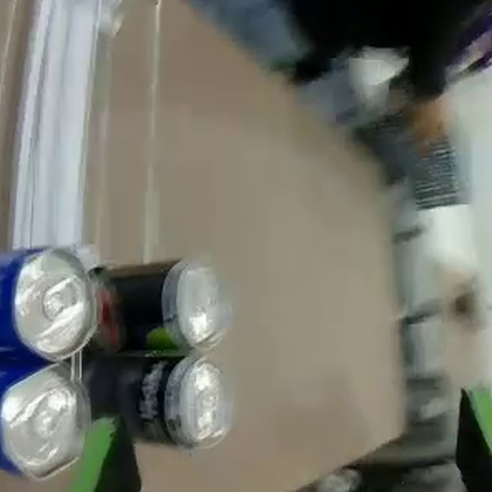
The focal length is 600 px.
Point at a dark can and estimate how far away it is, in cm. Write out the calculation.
Pixel: (172, 399)
Edge pixels: (157, 443), (159, 357)
Size in the image = sqrt((159 - 157)**2 + (443 - 357)**2) = 86 px
True size ~ 5.1 cm
Depth = focal length * true size / size in the image = 600 * 5.1 / 86 = 35.6 cm
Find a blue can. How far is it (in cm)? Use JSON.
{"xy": [20, 421], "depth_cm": 22.9}
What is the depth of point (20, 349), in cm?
24.2
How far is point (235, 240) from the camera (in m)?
0.69
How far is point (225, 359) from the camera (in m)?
0.64
